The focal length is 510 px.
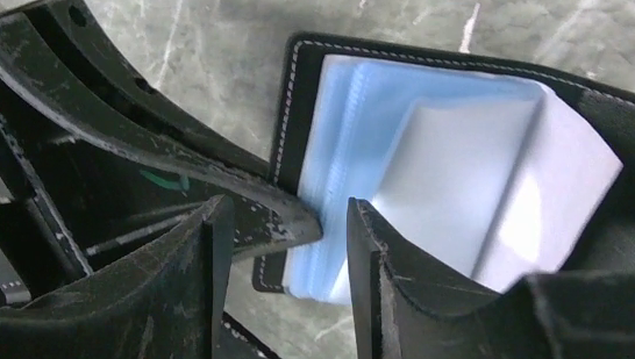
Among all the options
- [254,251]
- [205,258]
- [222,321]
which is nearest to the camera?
[205,258]

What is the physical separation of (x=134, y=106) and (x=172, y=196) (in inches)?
1.33

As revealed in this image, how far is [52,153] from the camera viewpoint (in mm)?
156

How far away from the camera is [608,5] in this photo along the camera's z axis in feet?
0.495

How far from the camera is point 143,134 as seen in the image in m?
0.162

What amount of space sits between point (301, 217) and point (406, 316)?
0.111 meters

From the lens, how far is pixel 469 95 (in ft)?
0.526

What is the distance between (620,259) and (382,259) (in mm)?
116

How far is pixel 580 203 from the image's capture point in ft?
0.556

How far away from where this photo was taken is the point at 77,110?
149mm

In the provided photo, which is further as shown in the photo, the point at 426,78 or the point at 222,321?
the point at 222,321

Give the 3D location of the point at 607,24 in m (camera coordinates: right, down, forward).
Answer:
(0.089, -0.047, 0.152)

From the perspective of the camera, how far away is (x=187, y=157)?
16.5 cm

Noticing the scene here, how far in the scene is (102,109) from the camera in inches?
6.19

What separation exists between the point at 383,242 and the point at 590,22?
0.353ft

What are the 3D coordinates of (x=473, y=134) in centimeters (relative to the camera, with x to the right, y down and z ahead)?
(5.2, -1.5, 16.8)

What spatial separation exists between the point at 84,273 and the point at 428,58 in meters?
0.131

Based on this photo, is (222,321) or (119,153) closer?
(119,153)

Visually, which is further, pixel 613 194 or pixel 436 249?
pixel 436 249

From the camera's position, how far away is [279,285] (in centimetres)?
20.0

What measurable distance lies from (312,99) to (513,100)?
0.066 meters

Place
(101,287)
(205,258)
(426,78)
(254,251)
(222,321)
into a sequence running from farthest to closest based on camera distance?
(222,321) → (254,251) → (426,78) → (205,258) → (101,287)

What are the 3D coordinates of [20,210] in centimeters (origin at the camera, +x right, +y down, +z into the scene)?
(-9.4, 1.0, 15.9)
